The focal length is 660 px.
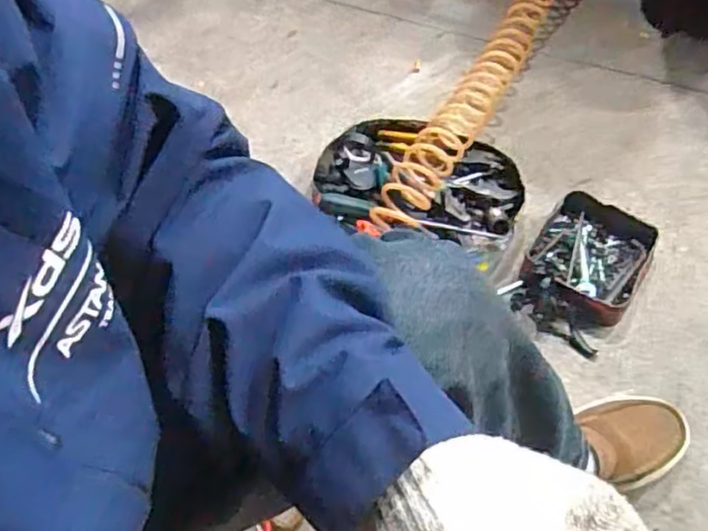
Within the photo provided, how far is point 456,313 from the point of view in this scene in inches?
14.76

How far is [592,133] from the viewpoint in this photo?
1.055 metres

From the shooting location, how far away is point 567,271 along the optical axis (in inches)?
35.91

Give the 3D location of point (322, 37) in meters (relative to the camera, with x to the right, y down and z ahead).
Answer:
(-0.058, -0.443, 1.280)

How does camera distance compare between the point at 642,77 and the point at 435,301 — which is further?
the point at 642,77

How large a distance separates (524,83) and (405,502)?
3.330 feet

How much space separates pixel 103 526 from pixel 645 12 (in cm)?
130.5

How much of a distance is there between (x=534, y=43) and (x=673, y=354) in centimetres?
61.9

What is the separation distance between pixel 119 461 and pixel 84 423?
22 mm

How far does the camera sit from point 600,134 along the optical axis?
1051mm

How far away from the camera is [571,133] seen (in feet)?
3.481

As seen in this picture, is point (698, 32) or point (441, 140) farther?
point (698, 32)

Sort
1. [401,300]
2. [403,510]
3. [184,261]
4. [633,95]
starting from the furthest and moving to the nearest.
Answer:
1. [633,95]
2. [401,300]
3. [184,261]
4. [403,510]

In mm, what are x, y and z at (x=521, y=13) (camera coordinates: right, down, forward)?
(302, -453, 1150)

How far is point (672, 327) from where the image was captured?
0.873 meters

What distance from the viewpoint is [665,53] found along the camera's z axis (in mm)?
1126

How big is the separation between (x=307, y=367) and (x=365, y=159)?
0.790m

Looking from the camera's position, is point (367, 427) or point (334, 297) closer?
point (367, 427)

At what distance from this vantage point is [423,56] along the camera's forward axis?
3.899 ft

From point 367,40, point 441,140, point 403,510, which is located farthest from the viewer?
point 367,40

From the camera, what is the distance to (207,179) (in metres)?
0.365

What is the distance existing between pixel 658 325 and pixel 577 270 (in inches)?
5.16

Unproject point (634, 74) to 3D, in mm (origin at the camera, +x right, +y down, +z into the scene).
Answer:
(497, -338, 1119)
